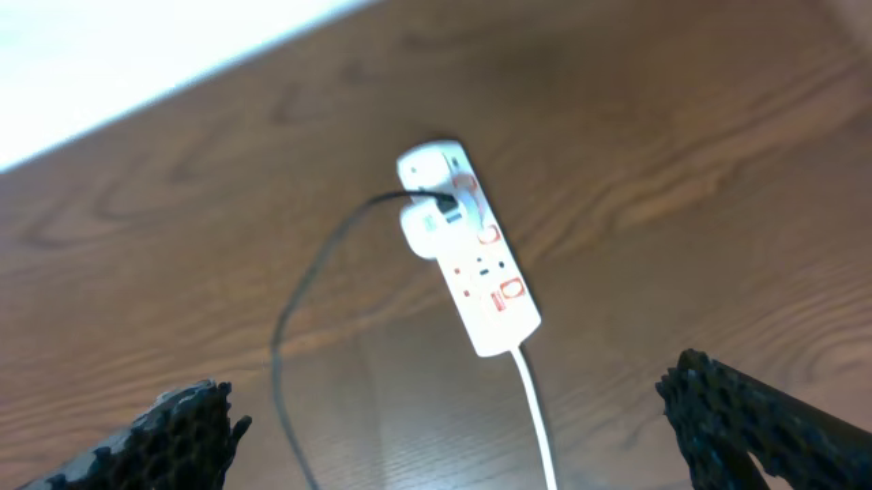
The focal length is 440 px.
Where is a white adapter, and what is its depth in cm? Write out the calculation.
Position in the image: (455, 236)
Opposite edges: (414, 149), (509, 350)
Apparent size = √((509 − 414)² + (350 − 149)²) = 222 px
True size ≈ 21.0 cm
Depth = focal length × true size ÷ apparent size = 440 × 21.0 ÷ 222 = 41.6 cm
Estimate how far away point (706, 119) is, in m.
0.422
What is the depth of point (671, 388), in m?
0.095
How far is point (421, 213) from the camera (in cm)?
39.0
